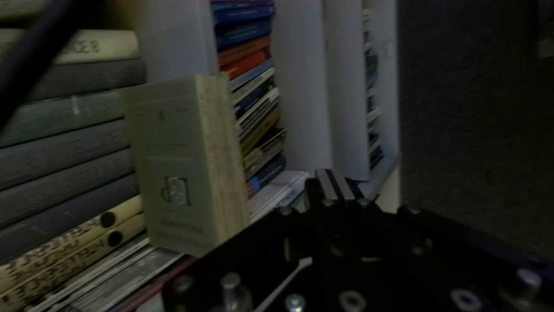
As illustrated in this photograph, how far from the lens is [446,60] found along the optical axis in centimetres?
123.4

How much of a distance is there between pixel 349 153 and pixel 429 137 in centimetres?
51.8

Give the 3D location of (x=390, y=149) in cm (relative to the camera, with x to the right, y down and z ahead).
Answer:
(54.7, -2.7, 137.3)

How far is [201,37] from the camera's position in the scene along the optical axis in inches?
15.19

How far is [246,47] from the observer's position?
68.1 centimetres

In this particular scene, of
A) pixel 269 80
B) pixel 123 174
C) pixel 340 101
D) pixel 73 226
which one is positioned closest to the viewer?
pixel 73 226

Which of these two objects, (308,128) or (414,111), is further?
(414,111)

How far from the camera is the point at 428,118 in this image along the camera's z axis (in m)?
1.327

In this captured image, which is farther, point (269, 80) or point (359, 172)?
point (359, 172)

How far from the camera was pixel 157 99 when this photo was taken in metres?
0.369

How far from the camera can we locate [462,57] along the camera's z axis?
1204 millimetres

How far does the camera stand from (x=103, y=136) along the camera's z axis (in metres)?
0.410

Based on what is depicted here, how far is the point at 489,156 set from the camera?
48.83 inches

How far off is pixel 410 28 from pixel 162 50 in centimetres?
119.7

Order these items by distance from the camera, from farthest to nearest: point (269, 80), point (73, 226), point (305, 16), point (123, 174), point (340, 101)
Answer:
point (340, 101), point (269, 80), point (305, 16), point (123, 174), point (73, 226)

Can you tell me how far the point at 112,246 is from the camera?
0.427 metres

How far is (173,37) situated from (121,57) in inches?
3.52

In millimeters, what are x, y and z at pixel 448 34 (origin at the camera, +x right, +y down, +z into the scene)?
(716, -493, 1208)

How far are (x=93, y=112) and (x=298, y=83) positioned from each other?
0.482 metres

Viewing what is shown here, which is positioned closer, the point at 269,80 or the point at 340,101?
the point at 269,80

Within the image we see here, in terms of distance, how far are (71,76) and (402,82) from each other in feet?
4.281

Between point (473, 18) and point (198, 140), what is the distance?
4.235ft

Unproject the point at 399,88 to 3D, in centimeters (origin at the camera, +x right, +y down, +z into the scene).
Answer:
(57.5, -30.2, 134.0)
